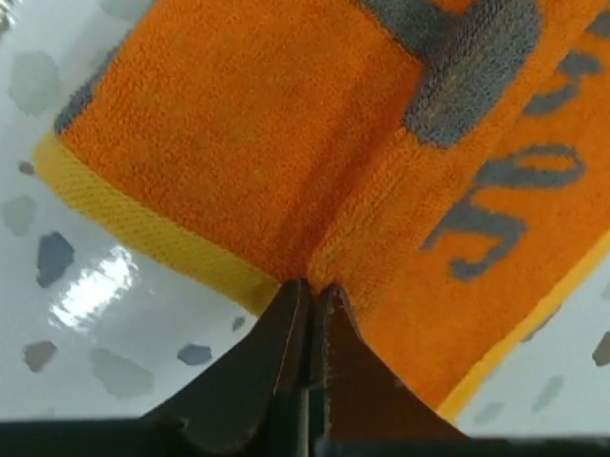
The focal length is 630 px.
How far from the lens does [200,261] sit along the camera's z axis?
0.159 m

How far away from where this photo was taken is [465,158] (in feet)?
0.497

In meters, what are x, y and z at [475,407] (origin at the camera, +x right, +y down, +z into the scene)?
(0.060, 0.063, 0.222)

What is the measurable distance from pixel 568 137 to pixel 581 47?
0.027 metres

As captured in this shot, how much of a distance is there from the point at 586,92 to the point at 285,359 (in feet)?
0.438

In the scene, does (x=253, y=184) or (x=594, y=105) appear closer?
(x=253, y=184)

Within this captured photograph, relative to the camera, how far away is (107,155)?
5.87 inches

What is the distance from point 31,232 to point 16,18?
0.177 feet

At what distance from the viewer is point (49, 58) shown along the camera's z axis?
6.05 inches

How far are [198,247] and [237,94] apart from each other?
3.9 cm

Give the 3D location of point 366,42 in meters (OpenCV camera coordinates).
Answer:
(0.015, -0.046, 0.152)

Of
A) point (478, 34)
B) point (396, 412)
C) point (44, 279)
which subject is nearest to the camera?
point (396, 412)

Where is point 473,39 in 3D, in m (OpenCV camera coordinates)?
(0.040, -0.045, 0.144)

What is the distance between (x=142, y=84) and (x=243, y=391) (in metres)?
0.087

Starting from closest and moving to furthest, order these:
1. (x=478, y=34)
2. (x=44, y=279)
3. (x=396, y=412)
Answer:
(x=396, y=412)
(x=478, y=34)
(x=44, y=279)

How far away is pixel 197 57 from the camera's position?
0.147 metres

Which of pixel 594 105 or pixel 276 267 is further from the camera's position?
pixel 594 105

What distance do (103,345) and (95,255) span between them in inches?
1.10

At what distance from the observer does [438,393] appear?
0.203 m

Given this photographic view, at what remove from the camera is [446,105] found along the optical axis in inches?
5.76

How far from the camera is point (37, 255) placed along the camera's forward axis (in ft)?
0.561

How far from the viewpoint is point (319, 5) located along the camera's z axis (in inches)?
5.86
